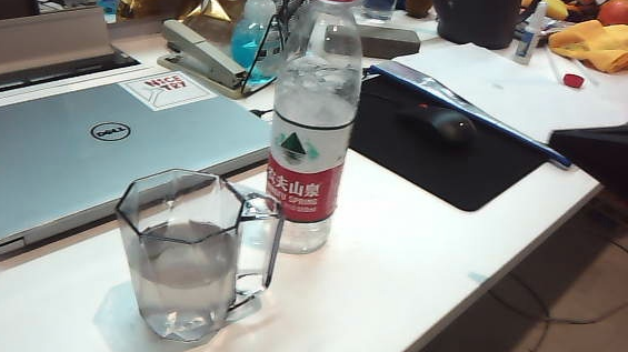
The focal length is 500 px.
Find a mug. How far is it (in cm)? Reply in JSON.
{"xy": [190, 253], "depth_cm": 30.0}
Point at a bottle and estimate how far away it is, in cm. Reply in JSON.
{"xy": [314, 119], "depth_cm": 37.0}
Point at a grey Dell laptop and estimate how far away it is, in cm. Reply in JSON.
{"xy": [71, 152], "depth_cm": 49.7}
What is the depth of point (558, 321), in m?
1.435
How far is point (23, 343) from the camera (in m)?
0.345
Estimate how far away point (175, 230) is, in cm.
36.3
